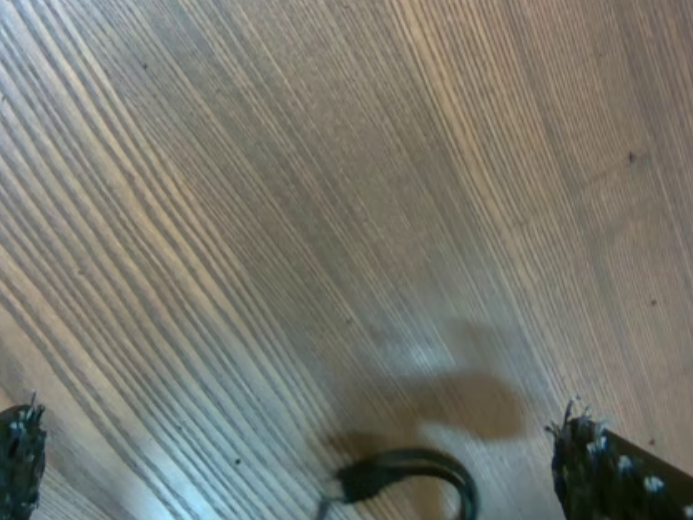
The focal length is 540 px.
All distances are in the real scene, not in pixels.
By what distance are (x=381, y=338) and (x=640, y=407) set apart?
0.680 ft

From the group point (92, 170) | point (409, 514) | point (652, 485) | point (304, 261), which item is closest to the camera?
point (652, 485)

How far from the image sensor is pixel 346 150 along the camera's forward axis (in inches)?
10.24

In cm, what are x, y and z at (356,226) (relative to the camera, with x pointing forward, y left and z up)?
(27.7, -0.5, 1.7)

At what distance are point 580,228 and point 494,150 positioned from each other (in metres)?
0.076

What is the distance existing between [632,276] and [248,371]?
0.236 m

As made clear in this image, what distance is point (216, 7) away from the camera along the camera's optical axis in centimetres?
22.1

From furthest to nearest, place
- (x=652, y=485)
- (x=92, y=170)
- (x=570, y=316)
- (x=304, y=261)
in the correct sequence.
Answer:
(x=570, y=316)
(x=304, y=261)
(x=92, y=170)
(x=652, y=485)

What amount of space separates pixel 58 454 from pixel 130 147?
17.5cm

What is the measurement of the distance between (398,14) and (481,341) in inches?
7.42

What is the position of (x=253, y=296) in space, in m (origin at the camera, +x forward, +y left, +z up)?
(0.277, 0.049, -0.019)

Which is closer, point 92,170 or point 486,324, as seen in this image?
point 92,170

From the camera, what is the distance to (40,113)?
0.218m

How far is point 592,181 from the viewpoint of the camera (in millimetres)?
304

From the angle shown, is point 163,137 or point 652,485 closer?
point 652,485

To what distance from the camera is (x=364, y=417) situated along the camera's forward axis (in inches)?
12.87

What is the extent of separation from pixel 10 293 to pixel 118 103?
0.105m

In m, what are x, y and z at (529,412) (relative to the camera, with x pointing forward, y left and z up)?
(0.360, -0.118, -0.099)

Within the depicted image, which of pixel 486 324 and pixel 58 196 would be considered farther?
pixel 486 324

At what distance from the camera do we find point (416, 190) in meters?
0.278

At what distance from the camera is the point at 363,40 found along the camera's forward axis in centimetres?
24.3

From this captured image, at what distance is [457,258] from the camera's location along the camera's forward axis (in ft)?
0.985

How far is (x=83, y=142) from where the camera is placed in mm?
227
